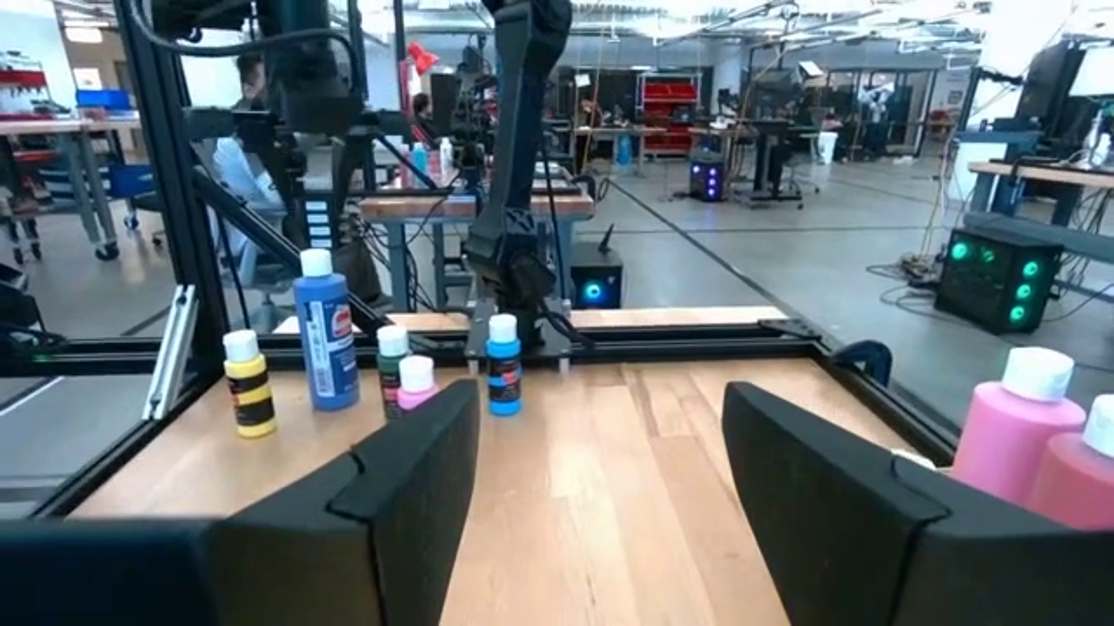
Question: I'm about to grab the blue paint bottle at (322, 286). How wide is it, in cm?
Answer: 4.7 centimeters.

Question: Find the distance between the white cap at (1038, 367) and the camera. Report lengths in cm.
Answer: 30.6 centimeters.

Question: distance camera the pink bottle at (1022, 411)
Report lengths in cm.
Answer: 30.6 centimeters.

Question: How long is it, the blue paint bottle at (322, 286), in cm?
Answer: 16.5 centimeters.

